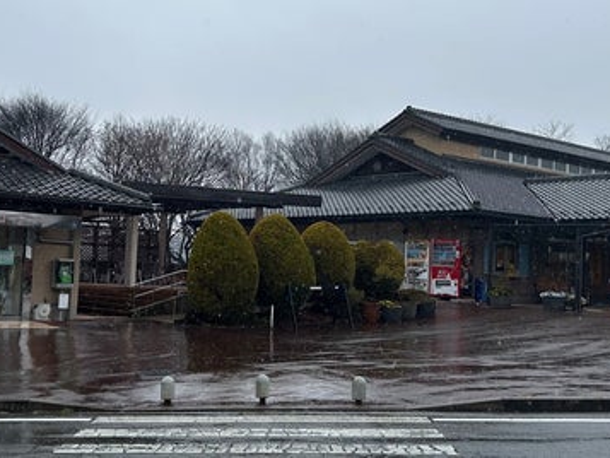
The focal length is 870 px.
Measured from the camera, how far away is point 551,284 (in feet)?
103

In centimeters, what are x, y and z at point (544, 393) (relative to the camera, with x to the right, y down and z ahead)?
(301, 208, 1123)

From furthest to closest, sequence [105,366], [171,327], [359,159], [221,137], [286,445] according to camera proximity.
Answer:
[221,137] → [359,159] → [171,327] → [105,366] → [286,445]

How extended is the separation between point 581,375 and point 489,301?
51.7 ft

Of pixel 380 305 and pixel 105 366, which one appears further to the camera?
pixel 380 305

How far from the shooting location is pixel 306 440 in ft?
27.4

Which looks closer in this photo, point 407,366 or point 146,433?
point 146,433

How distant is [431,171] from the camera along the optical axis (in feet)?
109

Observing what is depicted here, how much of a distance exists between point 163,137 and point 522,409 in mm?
38088

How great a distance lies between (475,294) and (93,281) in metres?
14.2

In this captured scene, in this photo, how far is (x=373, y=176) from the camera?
117ft

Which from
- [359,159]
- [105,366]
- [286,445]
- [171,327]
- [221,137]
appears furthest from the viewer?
[221,137]

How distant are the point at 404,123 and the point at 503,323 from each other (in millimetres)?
17120

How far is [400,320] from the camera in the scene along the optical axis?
74.9 ft

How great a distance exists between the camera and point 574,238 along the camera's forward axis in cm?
3142

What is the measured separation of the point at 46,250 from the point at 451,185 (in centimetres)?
1566

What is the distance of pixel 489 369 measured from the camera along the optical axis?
44.9ft

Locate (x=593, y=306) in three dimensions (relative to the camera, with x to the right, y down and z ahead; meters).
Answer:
(9.73, 2.63, 30.20)

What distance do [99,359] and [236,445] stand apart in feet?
21.4

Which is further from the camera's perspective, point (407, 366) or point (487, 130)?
point (487, 130)

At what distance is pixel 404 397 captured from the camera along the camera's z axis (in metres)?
11.0

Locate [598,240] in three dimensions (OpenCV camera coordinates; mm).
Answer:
(10429, 395, 31815)

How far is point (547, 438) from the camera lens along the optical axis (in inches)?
344
